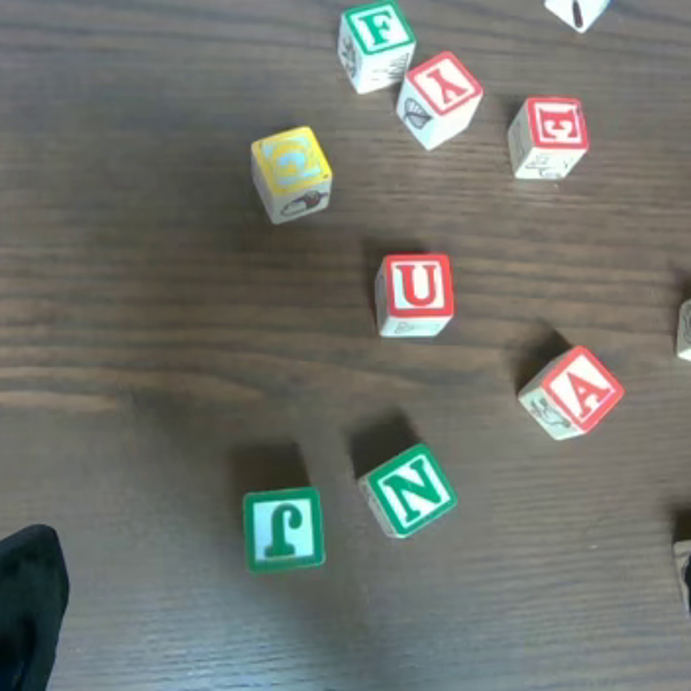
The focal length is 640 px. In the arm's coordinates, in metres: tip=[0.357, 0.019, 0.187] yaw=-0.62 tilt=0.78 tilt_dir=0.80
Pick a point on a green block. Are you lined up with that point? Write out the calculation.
Green block: pixel (281, 511)
Spot straight below the gripper: (306, 553)
Offset right in the picture: about -0.011 m
Offset up in the picture: about 0.015 m
Picture right, in the arm's axes = (cos(yaw), sin(yaw)) = (cos(-0.62), sin(-0.62)) = (0.814, -0.581)
Picture up, in the arm's axes = (-sin(yaw), cos(yaw)) = (0.581, 0.814)
Move = offset right * picture right + offset up * picture up = -0.011 * (0.814, -0.581) + 0.015 * (0.581, 0.814) = (0.000, 0.019) m
Goal = tip + move = (0.357, 0.019) + (0.000, 0.019) = (0.357, 0.038) m
Distance to move = sqrt(0.000^2 + 0.019^2) = 0.019 m
Lined up (within 0.02 m)? 0.019 < 0.02, so yes
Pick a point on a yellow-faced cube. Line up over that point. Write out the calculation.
Yellow-faced cube: pixel (291, 169)
Spot straight below the gripper: (306, 553)
Offset right in the picture: about -0.013 m
Offset up in the picture: about 0.169 m
Picture right, in the arm's axes = (cos(yaw), sin(yaw)) = (cos(-0.62), sin(-0.62)) = (0.814, -0.581)
Picture up, in the arm's axes = (-sin(yaw), cos(yaw)) = (0.581, 0.814)
Move = offset right * picture right + offset up * picture up = -0.013 * (0.814, -0.581) + 0.169 * (0.581, 0.814) = (0.088, 0.145) m
Goal = tip + move = (0.357, 0.019) + (0.088, 0.145) = (0.445, 0.164) m
Distance to move = sqrt(0.088^2 + 0.145^2) = 0.170 m
Already lined up (within 0.02 m)? 0.170 >= 0.02, so no
